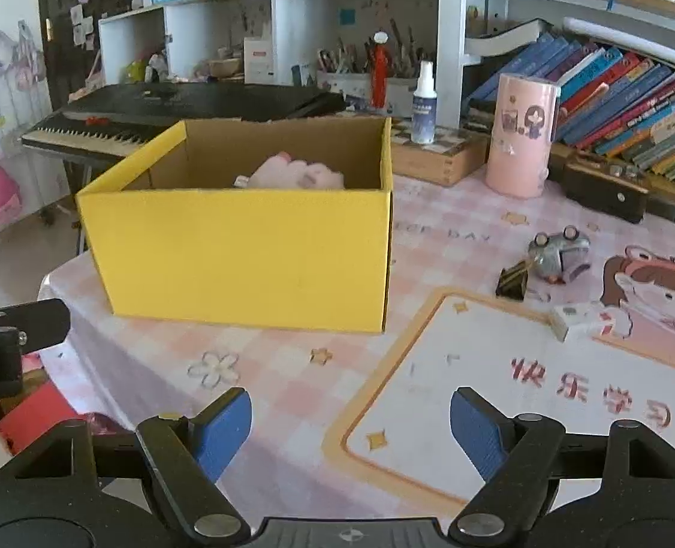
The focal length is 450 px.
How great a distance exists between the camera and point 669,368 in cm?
29.3

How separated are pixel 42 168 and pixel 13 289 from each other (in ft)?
2.693

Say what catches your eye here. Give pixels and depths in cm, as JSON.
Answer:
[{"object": "white eraser", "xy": [581, 319], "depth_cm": 32.9}, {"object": "pink plush toy", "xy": [299, 172], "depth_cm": 42.4}, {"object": "black binder clip", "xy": [513, 280], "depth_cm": 37.9}, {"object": "yellow cardboard box", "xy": [245, 256], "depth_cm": 31.1}, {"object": "printed desk mat", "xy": [575, 388], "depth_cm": 28.5}, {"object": "spray bottle", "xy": [423, 104], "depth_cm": 56.9}]

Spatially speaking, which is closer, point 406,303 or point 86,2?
point 406,303

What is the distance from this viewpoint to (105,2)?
1.437m

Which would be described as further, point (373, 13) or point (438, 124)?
point (373, 13)

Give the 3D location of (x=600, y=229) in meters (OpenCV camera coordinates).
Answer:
(0.333, -0.059, 0.498)

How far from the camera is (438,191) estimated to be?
0.575 meters

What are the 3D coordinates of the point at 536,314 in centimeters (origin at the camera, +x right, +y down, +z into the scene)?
(17.2, 3.4, 36.0)

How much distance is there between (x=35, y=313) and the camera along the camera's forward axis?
14.4 cm

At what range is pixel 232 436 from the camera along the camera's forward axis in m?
0.112

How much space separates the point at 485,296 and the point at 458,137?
1.143 ft

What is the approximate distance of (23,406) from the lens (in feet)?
2.626

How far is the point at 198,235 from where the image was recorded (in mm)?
305

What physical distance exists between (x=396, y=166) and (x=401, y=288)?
0.281 meters

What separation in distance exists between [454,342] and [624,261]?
0.870 ft

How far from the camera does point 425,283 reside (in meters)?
0.400
